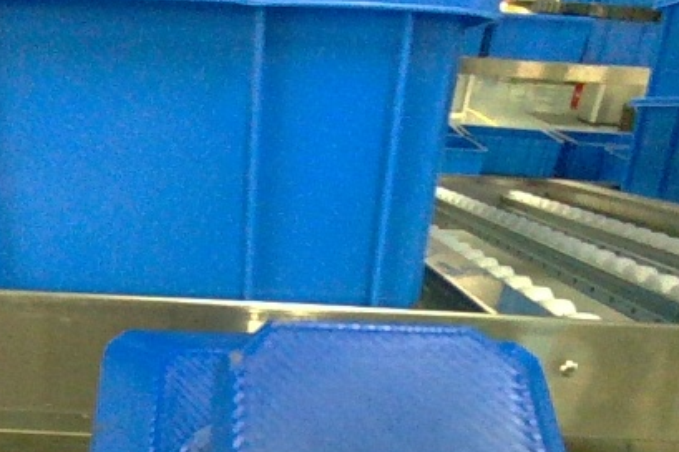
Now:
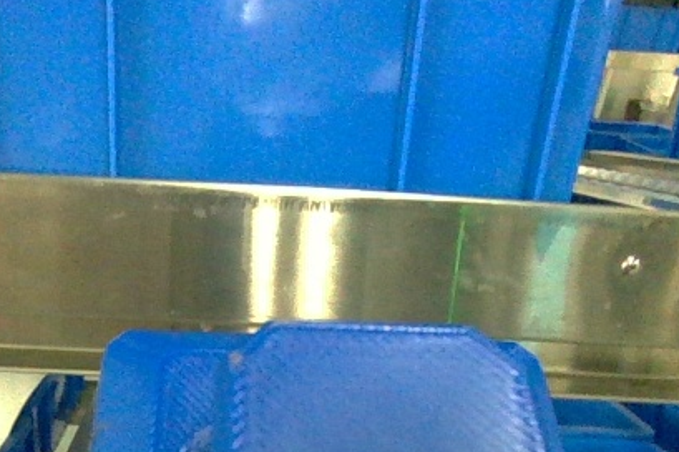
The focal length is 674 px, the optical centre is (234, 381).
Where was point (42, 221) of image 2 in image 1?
out of view
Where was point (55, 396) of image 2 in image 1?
hidden
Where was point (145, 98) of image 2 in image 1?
[14, 216]
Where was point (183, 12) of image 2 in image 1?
[43, 143]
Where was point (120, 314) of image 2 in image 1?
out of view
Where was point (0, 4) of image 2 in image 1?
out of view
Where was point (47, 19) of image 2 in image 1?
out of view
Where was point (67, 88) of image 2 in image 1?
out of view
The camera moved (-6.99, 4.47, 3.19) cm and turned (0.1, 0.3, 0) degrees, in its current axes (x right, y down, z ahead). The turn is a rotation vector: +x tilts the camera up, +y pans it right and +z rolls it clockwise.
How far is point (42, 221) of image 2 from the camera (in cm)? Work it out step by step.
Match in image 1: out of view, so can't triangulate
Depth by eye ≈ 29.8 cm
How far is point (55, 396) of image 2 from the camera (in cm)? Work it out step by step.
Match in image 1: hidden, so can't triangulate
Depth by eye ≈ 114.9 cm
